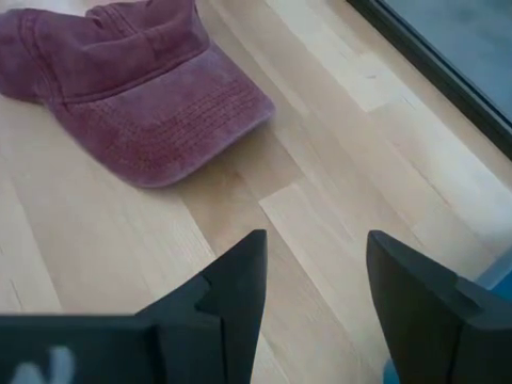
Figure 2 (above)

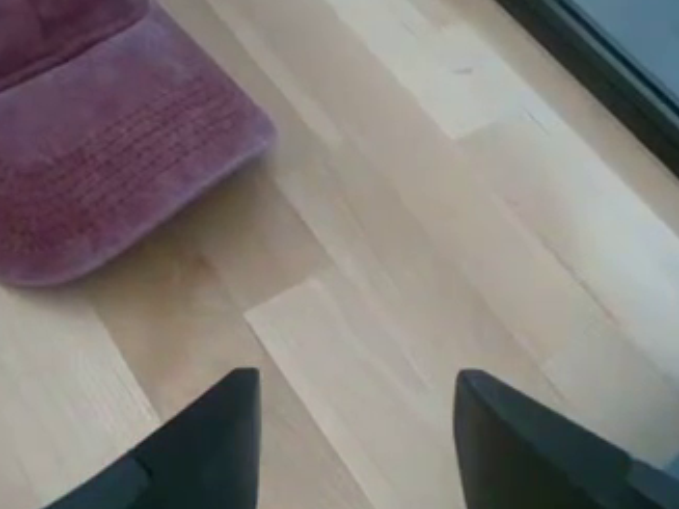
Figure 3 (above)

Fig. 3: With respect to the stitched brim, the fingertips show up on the right side of the frame.
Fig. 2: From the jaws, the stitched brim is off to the left as seen in the photo.
